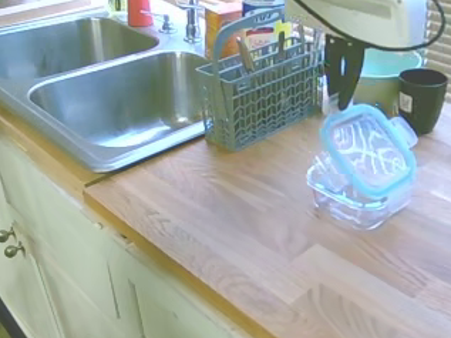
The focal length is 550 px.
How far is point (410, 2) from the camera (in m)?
0.60
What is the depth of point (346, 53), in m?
0.70
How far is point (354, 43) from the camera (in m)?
0.69
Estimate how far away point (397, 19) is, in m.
0.62
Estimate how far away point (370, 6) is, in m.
0.65
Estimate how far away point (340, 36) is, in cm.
69.6
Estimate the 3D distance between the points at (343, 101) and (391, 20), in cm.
13.8
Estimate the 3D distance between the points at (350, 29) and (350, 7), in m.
0.03
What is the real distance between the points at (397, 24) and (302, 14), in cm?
14.6
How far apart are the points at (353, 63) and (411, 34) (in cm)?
9.9
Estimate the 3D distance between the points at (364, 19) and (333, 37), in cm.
6.2
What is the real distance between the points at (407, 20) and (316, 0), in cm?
13.7
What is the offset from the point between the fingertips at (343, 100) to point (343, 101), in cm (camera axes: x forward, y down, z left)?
-1.5, 0.3, 0.1
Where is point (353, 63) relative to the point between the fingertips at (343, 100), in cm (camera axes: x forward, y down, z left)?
-4.7, -4.2, -0.9
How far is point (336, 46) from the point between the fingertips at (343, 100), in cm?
7.6
